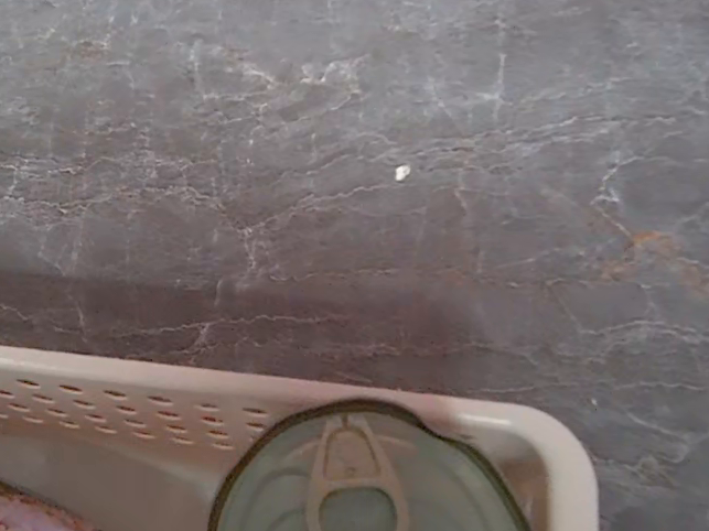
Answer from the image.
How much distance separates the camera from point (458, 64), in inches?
14.1 inches
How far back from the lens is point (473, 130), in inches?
13.5 inches
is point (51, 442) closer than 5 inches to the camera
no
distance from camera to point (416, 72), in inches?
14.0 inches
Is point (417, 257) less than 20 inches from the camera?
yes
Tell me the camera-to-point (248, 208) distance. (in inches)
12.8 inches
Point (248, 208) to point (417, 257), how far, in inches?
2.9 inches
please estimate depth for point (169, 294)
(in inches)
12.1 inches
